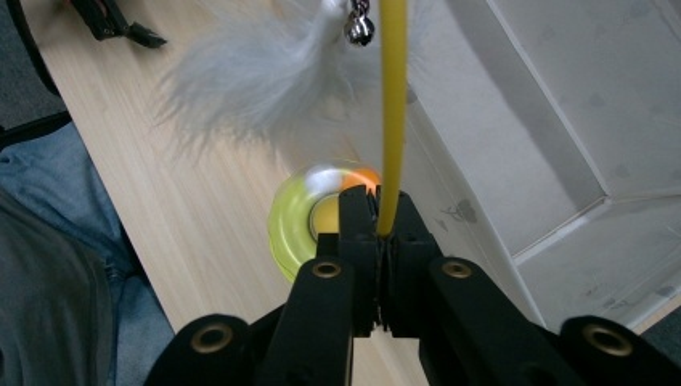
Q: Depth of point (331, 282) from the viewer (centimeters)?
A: 7.0 cm
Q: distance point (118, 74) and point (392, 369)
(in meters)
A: 0.480 m
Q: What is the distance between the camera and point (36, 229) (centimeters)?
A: 37.4 cm
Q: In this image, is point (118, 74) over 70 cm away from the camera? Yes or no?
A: No
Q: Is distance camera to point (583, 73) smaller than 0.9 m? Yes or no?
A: Yes
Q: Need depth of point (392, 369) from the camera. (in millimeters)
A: 400 mm
